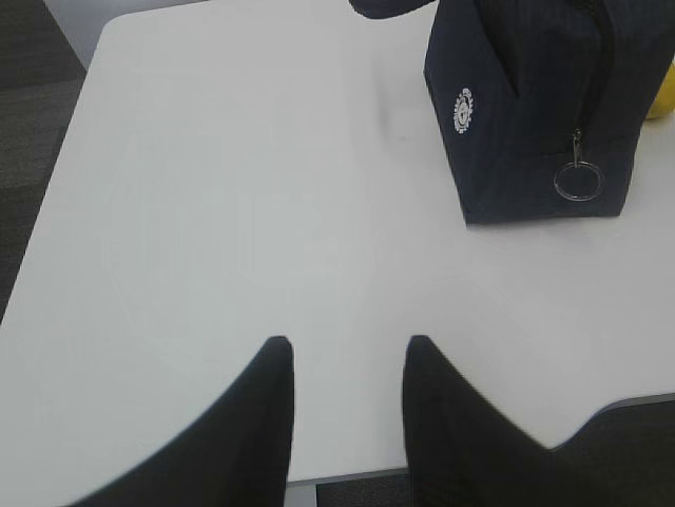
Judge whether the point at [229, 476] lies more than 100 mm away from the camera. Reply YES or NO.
NO.
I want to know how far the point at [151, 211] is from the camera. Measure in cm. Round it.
It's about 39 cm away.
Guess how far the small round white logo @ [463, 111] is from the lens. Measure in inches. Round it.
Roughly 13 in.
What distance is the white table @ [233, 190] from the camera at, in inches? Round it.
16 in, roughly.
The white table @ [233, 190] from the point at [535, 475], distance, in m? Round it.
roughly 0.36 m
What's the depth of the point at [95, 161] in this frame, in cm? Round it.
I'd estimate 43 cm.
